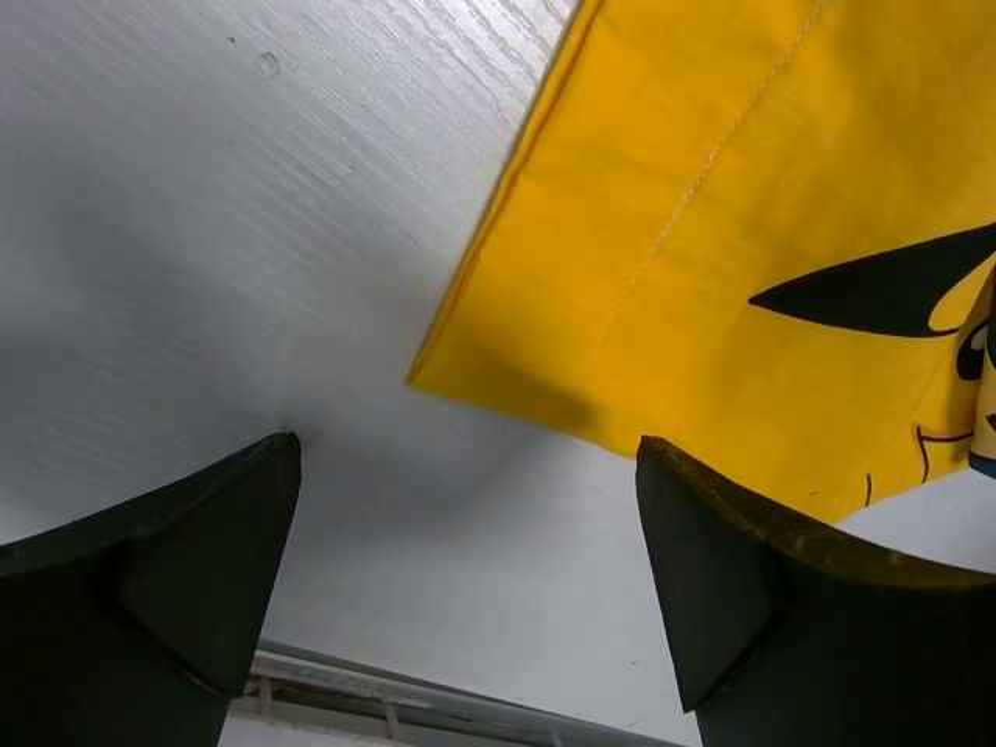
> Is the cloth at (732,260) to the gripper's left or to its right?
right
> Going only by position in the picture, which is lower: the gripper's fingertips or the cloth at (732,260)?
the gripper's fingertips
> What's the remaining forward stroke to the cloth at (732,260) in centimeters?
4.4 cm
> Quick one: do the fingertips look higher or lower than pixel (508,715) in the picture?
higher
